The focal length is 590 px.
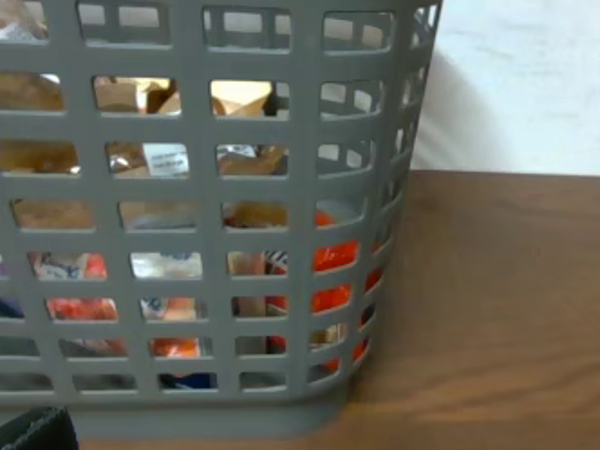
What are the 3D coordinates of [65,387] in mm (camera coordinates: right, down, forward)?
(-105, 75, 288)

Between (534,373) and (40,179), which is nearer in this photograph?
(40,179)

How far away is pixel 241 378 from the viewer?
28.9 cm

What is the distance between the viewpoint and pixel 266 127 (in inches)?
8.26

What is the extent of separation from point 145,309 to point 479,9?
1.413 ft

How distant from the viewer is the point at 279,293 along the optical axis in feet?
0.831

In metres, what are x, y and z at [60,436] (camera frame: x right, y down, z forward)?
(-0.036, 0.033, 0.097)

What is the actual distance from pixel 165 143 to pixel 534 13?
0.447m

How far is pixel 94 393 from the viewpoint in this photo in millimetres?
291

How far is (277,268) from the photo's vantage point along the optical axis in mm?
256

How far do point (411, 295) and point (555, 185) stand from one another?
0.879 feet

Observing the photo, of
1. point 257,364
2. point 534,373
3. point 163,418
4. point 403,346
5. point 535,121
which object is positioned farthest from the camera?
point 535,121

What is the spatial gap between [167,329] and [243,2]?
0.470 feet

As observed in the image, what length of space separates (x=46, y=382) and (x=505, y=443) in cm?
23.1

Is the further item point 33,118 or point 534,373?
point 534,373

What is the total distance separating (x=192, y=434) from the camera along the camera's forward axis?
12.15 inches

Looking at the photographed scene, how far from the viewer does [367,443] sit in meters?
0.305

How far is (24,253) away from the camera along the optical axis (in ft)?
0.793

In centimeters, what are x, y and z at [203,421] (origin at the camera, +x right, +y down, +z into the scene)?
(-4.7, 9.9, 30.4)

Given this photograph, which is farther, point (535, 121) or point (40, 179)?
point (535, 121)

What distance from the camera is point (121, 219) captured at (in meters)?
0.234

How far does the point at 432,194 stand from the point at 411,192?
2.2cm

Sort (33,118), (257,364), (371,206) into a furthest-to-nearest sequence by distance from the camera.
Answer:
(257,364) → (371,206) → (33,118)
